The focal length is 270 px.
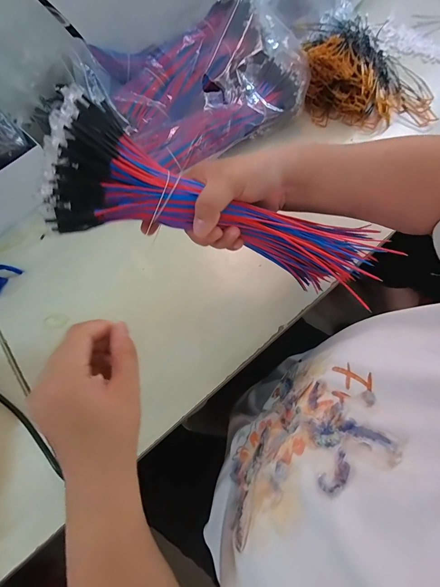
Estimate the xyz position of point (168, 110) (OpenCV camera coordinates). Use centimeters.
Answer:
(-9.4, -33.1, 49.4)

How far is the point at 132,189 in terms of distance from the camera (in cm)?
22.0

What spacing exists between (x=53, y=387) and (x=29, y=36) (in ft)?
1.813

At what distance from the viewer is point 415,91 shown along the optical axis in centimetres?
53.4

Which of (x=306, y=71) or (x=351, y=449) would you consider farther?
(x=306, y=71)

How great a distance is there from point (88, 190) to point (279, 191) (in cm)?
16.9

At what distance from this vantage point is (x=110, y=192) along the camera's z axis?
0.708 feet

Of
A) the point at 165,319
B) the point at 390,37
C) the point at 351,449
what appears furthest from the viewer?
the point at 390,37

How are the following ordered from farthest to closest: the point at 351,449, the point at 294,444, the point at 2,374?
the point at 2,374, the point at 294,444, the point at 351,449

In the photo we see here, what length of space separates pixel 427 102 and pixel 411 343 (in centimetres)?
55.4

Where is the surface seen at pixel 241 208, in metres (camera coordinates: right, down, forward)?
(0.020, -0.078, 0.251)

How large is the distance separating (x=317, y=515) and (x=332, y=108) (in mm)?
627

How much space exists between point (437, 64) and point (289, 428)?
30.85 inches

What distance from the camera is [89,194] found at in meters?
0.212

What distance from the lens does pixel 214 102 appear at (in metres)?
0.455

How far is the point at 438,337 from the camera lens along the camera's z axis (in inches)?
8.07

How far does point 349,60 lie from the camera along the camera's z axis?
46.1 cm

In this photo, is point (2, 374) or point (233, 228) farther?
point (2, 374)

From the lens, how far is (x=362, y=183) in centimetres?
26.8

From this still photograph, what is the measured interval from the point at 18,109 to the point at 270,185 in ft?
1.517

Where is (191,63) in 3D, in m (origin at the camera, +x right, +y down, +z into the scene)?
(-0.050, -0.404, 0.480)

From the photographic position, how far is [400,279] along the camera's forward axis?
0.711 m

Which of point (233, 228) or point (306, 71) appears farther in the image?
point (306, 71)
